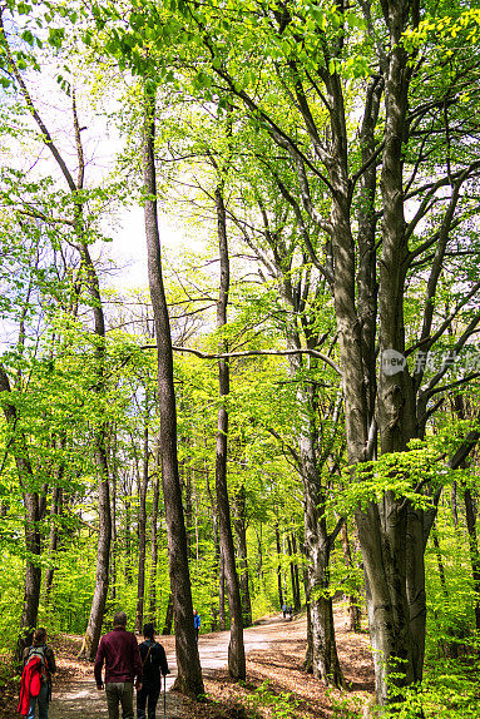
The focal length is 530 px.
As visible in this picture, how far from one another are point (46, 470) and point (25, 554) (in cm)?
151

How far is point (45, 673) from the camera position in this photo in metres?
6.69

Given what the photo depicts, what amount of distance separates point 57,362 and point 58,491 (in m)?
8.18

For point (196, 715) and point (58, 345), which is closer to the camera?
point (196, 715)

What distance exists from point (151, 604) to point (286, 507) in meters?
7.62

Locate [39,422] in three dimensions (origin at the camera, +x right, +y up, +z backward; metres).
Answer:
(-3.60, -1.14, -9.60)

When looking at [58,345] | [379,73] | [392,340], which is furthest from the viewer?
[58,345]

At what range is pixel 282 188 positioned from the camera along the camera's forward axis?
30.9 ft

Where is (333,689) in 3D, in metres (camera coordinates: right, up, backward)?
(2.10, -7.38, -11.86)

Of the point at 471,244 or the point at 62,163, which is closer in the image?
the point at 471,244

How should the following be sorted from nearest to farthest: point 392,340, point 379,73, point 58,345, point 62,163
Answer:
point 392,340 < point 379,73 < point 58,345 < point 62,163

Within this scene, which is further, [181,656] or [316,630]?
[316,630]

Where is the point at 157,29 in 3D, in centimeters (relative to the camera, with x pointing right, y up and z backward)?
(-60, 241, -392)

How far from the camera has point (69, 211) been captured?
7329 mm

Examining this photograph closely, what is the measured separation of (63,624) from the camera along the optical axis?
21.6 meters

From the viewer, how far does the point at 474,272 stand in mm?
9556

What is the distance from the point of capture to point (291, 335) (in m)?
12.5

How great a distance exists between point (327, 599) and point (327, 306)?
22.3ft

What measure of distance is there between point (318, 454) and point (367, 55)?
9.13 metres

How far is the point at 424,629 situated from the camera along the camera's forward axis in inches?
296

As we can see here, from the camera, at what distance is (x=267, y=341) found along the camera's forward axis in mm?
13988

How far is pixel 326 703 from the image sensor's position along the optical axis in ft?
36.9

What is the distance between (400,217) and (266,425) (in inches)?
246
